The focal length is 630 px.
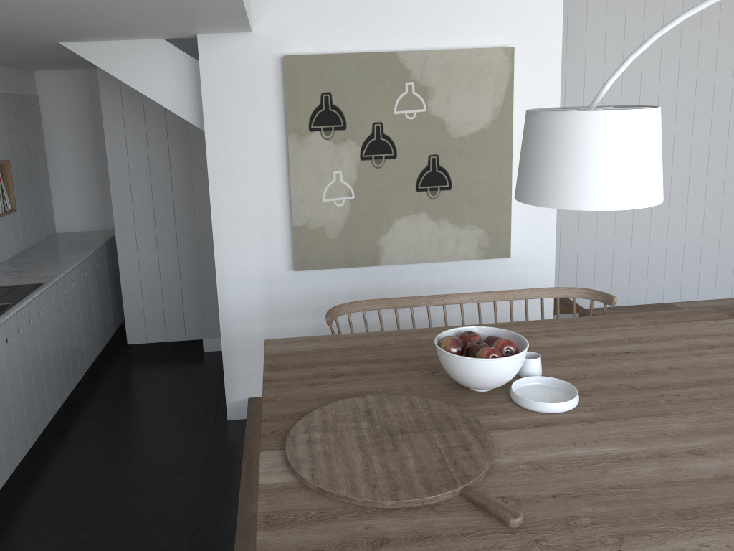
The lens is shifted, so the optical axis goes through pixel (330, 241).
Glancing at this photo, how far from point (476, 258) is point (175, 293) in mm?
2415

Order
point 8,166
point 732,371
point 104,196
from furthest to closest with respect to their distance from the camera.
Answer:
1. point 104,196
2. point 8,166
3. point 732,371

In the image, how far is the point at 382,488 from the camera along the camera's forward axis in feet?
5.25

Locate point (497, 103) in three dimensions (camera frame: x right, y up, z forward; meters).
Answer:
(0.95, 0.79, 3.62)

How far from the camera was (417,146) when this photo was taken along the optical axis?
3630 mm

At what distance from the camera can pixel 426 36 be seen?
3.57m

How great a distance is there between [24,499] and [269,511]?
7.33 feet

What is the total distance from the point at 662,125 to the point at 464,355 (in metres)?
3.82

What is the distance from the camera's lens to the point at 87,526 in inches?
116

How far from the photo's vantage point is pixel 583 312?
4621 millimetres

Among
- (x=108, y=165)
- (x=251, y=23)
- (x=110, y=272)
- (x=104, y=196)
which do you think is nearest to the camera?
(x=251, y=23)

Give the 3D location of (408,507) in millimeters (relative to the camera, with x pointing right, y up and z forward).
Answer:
(194, -651, 1551)

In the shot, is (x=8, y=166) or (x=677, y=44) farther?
(x=677, y=44)

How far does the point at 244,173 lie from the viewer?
11.9 ft

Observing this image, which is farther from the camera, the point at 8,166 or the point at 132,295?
the point at 132,295

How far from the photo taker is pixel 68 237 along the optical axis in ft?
17.7

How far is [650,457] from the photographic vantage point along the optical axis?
1721 mm

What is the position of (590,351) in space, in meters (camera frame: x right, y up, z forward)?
(1.01, -0.43, 2.46)

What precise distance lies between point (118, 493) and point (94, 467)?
33 cm

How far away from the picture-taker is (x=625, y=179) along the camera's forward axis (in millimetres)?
1849

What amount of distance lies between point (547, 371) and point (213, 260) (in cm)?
316

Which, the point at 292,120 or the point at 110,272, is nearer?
the point at 292,120

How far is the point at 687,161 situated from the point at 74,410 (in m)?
4.98
